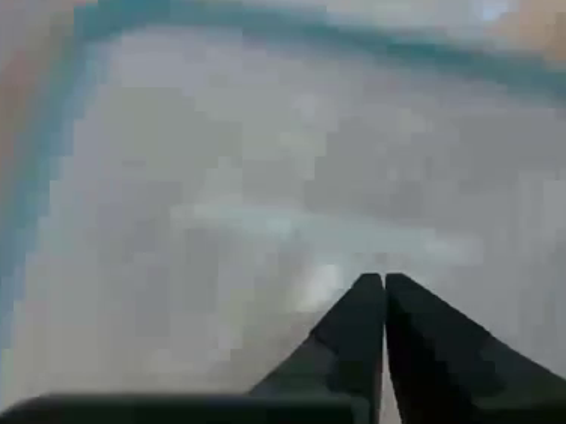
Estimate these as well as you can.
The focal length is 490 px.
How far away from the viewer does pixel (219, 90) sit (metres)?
0.217 metres.
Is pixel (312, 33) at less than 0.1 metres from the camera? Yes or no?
No.
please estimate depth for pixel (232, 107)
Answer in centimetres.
21.5 centimetres.
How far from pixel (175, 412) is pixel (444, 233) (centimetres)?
17.6 centimetres.
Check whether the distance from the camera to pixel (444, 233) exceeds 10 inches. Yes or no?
No.
